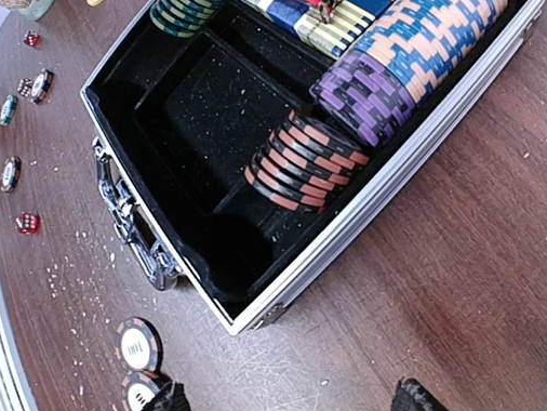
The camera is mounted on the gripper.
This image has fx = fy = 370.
### What distance is the spot at (x=54, y=207) from the camera at in cm? Tell me briefly.
Somewhere near 27.9 centimetres.

### For this photo, is the spot at (x=268, y=142) or the spot at (x=230, y=167) closer to the camera? Tell me briefly.
The spot at (x=268, y=142).

### In this picture, how far from the camera is the spot at (x=56, y=304) in cm? Tell me briefly.
The depth is 25.8 centimetres.

### Which of the spot at (x=172, y=207) and the spot at (x=344, y=194) is at the front, depth-wise? Tell me briefly.
The spot at (x=344, y=194) is nearer the lens.

### how about the spot at (x=127, y=210), is it farther than 10 centimetres from the camera
yes

### Length of the straight line joining the spot at (x=54, y=207) and the spot at (x=230, y=167) in cm? Tell me briefly.
It comes to 18.8 centimetres.

